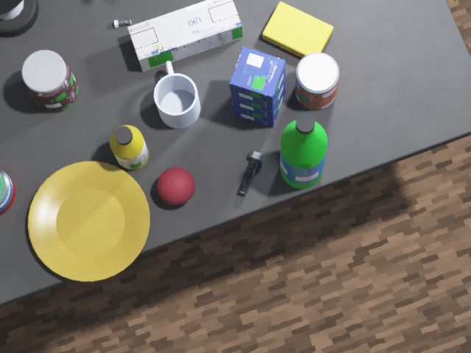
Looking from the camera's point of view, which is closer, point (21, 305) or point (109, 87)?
point (109, 87)

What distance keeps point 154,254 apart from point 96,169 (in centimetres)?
73.3

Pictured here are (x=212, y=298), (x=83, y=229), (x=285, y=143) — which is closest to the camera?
(x=285, y=143)

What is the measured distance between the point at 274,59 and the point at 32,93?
0.43 meters

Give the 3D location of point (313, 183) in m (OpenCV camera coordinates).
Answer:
(0.136, 0.012, 2.149)

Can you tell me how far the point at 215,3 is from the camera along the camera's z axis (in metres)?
2.18

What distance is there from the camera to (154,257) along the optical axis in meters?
2.88

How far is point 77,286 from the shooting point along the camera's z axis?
2866mm

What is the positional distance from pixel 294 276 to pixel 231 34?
0.83 m

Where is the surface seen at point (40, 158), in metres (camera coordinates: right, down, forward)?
(-0.349, -0.032, 2.197)

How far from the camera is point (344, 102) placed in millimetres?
2202

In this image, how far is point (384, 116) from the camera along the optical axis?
2193 mm

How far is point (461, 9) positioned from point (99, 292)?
111.0 cm

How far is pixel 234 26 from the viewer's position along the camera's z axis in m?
2.17

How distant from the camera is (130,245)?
2.14 m

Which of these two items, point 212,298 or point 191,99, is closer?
point 191,99

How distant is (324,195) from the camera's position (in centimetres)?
289.5
